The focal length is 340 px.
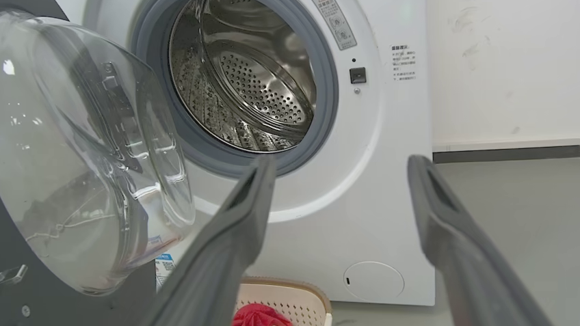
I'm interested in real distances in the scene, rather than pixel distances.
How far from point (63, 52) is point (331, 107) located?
0.32m

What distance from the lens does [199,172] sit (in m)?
0.64

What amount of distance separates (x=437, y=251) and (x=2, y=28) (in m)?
0.37

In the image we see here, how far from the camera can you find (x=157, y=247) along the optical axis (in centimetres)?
36.8

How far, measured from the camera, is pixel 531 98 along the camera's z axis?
2.979 feet

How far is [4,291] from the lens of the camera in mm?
229

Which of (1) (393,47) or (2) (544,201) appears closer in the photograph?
(1) (393,47)

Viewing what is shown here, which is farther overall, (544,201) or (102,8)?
(544,201)

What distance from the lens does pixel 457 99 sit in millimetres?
981

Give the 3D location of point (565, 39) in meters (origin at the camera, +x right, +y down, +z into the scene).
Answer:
(0.754, -0.340, 0.808)

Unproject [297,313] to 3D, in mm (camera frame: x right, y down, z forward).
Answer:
(14, 270, 620)

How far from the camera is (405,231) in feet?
1.81

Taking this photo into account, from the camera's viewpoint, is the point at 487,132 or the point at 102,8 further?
the point at 487,132

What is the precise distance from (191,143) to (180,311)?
23.27 inches

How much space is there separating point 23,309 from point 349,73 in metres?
0.41

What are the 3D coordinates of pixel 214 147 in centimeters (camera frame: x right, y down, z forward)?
(-14.1, -3.1, 65.6)

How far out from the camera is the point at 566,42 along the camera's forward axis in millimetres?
810

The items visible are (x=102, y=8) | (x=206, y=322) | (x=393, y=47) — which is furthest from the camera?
(x=102, y=8)

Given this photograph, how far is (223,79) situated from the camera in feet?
3.15

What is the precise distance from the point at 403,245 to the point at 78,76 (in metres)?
0.51

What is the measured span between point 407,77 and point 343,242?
12.45 inches

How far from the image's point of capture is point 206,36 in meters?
0.92

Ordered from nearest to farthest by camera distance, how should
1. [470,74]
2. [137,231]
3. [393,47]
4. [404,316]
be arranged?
[137,231] → [393,47] → [404,316] → [470,74]
